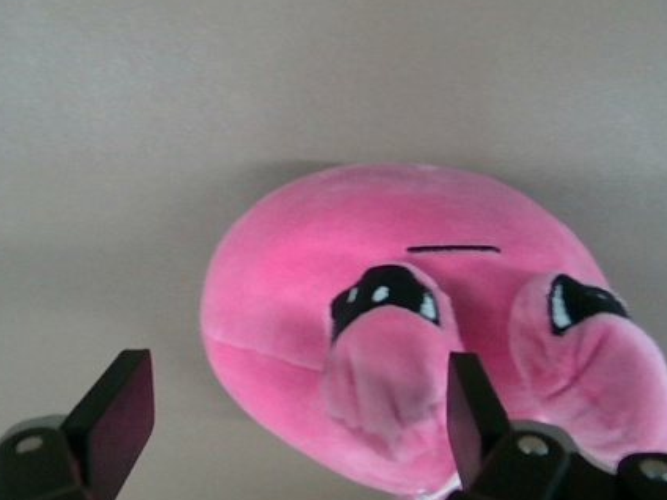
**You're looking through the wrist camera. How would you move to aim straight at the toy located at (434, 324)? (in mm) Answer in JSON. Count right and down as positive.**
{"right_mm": 41, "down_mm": -10}

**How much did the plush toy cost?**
The photo can't show that.

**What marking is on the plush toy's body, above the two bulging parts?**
There is a short, thin black line.

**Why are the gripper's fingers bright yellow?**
The gripper's fingers aren't yellow; they are black.

